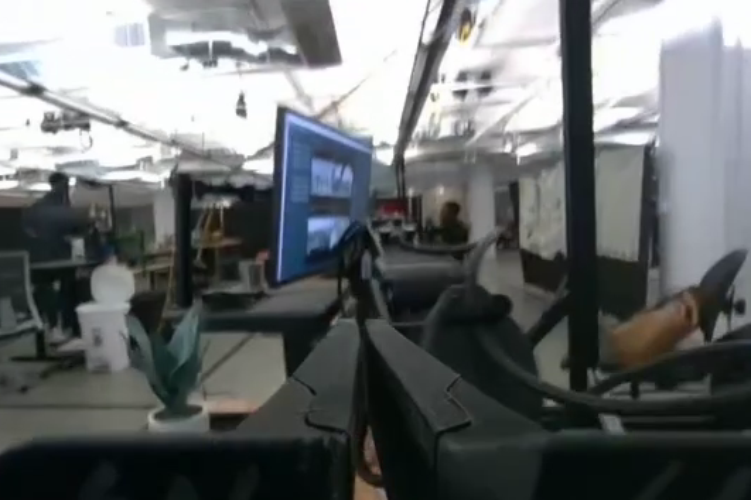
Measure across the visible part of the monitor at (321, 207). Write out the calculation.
Physical span ≈ 40.6 cm
Opposite edges: (319, 271), (324, 123)
Span in pixels = √((324 − 319)² + (271 − 123)²) = 148 px
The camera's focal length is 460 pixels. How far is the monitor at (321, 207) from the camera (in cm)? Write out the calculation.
Depth = focal length × physical span ÷ span in pixels = 460 × 40.6 ÷ 148 = 126.2 cm
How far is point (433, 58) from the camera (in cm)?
348.7
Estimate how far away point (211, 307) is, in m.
1.288
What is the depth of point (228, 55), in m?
4.029
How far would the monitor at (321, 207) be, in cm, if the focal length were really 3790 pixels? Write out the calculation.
Depth = focal length × physical span ÷ span in pixels = 3790 × 40.6 ÷ 148 = 1039.7 cm
